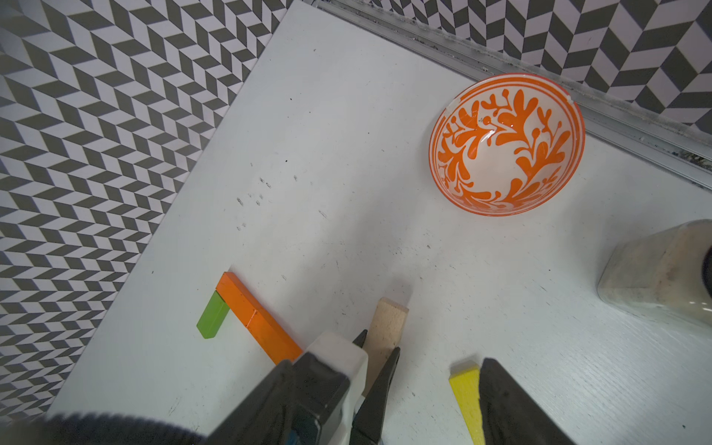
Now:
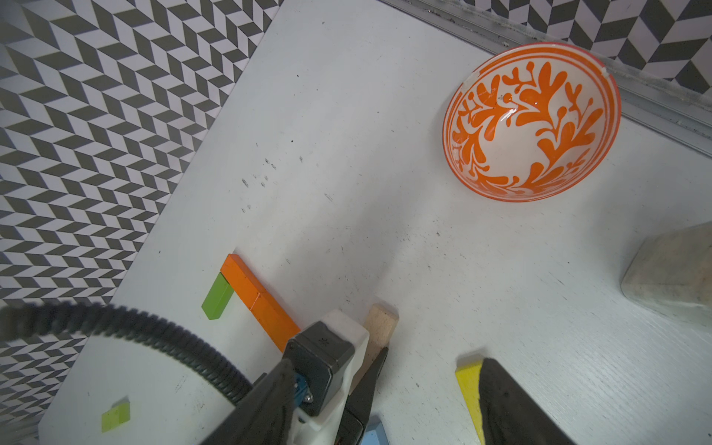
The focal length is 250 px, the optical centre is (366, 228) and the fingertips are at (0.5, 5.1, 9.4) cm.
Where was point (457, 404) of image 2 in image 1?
[452, 411]
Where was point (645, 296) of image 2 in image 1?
[616, 299]
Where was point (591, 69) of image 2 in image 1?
[558, 96]
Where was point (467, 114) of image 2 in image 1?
[451, 135]
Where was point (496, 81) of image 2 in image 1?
[476, 106]
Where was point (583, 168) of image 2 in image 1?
[556, 183]
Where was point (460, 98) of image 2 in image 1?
[444, 121]
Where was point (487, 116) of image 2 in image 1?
[469, 137]
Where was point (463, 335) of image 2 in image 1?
[456, 343]
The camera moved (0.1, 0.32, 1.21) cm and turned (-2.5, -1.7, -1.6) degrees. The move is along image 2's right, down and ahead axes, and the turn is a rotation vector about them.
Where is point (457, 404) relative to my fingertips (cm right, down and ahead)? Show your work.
In image 1: (452, 411)
Lens distortion: small
Corrected for the turn = (452, 411) rotated by (2.5, 1.7, 1.6) degrees = (453, 399)
Parallax in y = 399 - 404 = -5 px, too small to triangulate
Depth by eye ≈ 21.9 cm
Right of the camera ≈ 7.9 cm
Down from the camera ≈ 14.4 cm
From the fingertips = (right, down, depth) - fingertips = (7.9, 14.4, 21.9) - (0.5, 5.1, 9.4) = (7.4, 9.3, 12.5) cm
Between the fingers? no
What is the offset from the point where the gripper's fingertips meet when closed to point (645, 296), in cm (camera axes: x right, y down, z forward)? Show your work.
In image 1: (616, 299)
Lens distortion: small
Corrected for the turn = (616, 299) rotated by (2.5, 1.7, 1.6) degrees = (626, 296)
Parallax in x = 626 - 645 = -19 px
Pixels from centre = 626 - 366 = 260 px
Depth = (focal length * move right - pixels from centre * move ahead) / parallax = (250 * 0.1 - 260 * 1.21) / (-19) = (25 - 314.6) / (-19) = -289.6 / (-19) = 15.2 cm
Right of the camera ≈ 17.0 cm
Down from the camera ≈ 3.9 cm
From the fingertips = (right, down, depth) - fingertips = (17.0, 3.9, 15.2) - (0.5, 5.1, 9.4) = (16.5, -1.2, 5.8) cm
Between the fingers? no
